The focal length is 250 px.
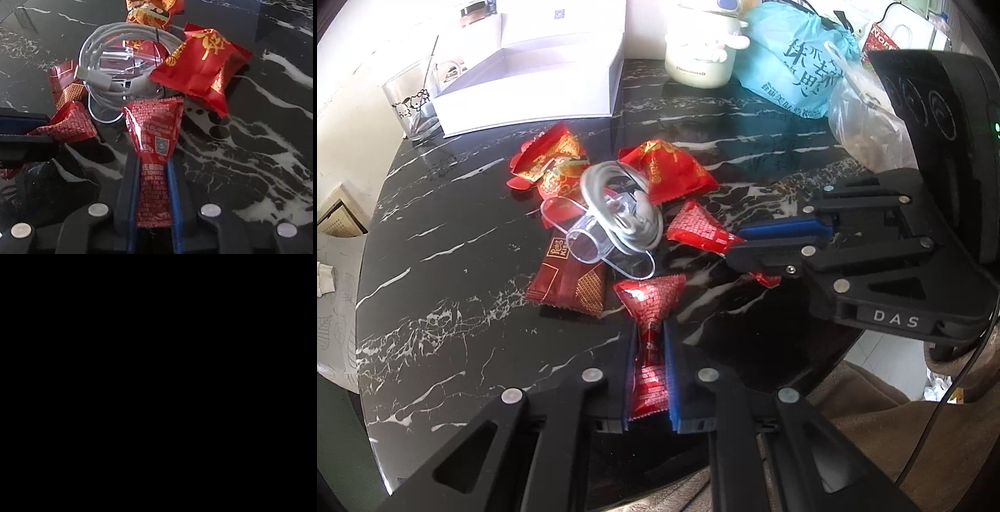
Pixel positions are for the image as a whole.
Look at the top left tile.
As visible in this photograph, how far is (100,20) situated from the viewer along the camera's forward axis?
23.0cm

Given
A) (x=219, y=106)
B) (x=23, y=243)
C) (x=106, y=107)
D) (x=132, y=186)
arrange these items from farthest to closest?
(x=106, y=107)
(x=219, y=106)
(x=132, y=186)
(x=23, y=243)

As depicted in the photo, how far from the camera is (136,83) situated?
0.149 meters

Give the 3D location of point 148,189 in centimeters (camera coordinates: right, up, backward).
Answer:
(-0.4, -3.0, -11.9)

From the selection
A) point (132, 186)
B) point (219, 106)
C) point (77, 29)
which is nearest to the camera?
point (132, 186)

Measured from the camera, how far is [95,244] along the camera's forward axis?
73 mm

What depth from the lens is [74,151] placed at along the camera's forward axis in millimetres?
161

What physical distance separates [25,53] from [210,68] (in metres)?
0.193

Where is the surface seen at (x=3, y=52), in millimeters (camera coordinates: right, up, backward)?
(-175, 81, -238)

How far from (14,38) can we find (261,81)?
26.4 cm

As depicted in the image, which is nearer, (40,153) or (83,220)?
(83,220)

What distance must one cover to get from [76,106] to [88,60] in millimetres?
31

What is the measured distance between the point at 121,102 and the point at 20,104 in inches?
3.97

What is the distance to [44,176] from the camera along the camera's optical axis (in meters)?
0.156

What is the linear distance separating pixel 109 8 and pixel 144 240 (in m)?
0.220

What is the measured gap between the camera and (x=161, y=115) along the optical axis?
137mm

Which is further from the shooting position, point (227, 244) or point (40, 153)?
point (40, 153)

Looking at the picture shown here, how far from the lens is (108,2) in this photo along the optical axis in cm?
24.8

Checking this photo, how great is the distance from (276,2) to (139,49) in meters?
0.160

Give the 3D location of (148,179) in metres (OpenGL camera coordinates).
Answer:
(-0.004, -0.025, -0.121)

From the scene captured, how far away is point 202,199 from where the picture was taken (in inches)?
3.63

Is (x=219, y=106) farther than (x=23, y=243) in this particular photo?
Yes

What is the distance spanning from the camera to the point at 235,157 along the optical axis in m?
0.143
